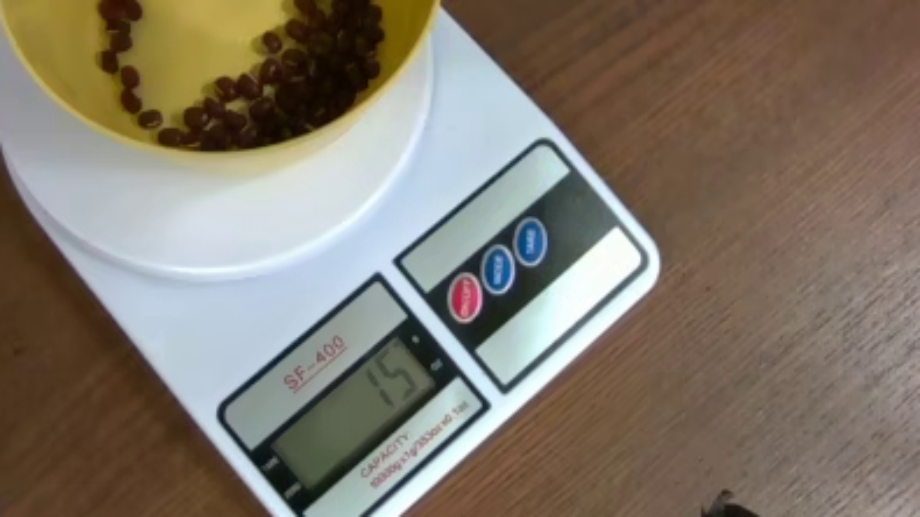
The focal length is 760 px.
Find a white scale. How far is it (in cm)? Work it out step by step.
Location: (357, 296)
Edge pixels: (128, 335), (475, 41)
Apparent span = sqrt((475 - 128)**2 + (335 - 41)**2) = 455 px
True span ~ 15.2 cm
Depth = focal length * true span / apparent span = 760 * 15.2 / 455 = 25.4 cm
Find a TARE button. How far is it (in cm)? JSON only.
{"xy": [497, 266], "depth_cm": 24.7}
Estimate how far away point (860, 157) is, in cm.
27.8
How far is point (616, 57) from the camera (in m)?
0.285
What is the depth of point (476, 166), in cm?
25.1
